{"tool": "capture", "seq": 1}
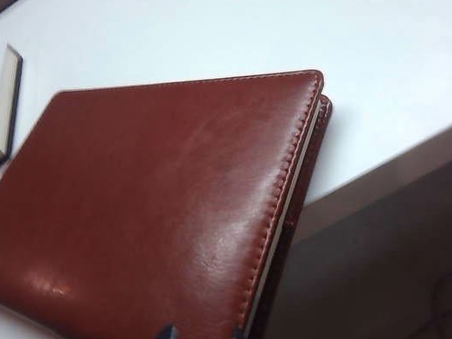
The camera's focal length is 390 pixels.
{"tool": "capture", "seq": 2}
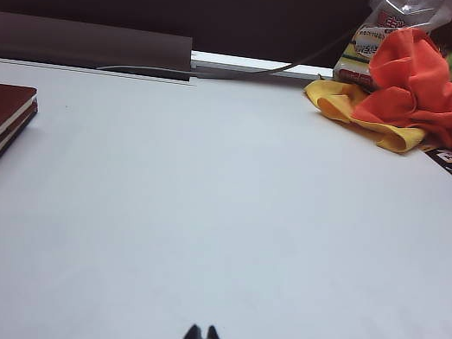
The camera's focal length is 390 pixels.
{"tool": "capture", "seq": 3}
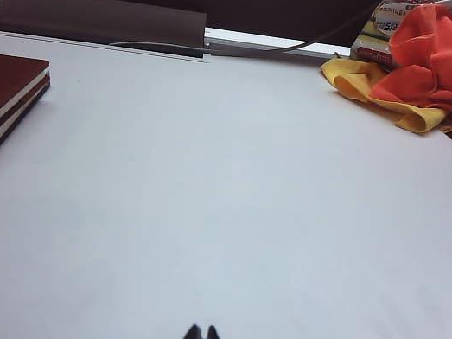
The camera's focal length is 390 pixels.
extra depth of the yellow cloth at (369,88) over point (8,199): 12.3 inches
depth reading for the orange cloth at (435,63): 23.4 inches
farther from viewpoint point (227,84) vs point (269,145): point (227,84)
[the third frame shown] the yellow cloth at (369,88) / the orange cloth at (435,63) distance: 3.9 inches
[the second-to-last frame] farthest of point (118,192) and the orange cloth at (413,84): the orange cloth at (413,84)
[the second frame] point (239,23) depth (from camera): 29.6 inches
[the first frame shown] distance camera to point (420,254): 33.0 inches
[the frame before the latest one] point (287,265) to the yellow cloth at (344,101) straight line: 16.3 inches
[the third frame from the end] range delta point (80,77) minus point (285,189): 7.7 inches
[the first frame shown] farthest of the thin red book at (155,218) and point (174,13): point (174,13)
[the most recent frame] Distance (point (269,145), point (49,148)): 9.3 inches
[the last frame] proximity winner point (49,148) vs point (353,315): point (353,315)
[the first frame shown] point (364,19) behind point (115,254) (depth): 1.7 inches
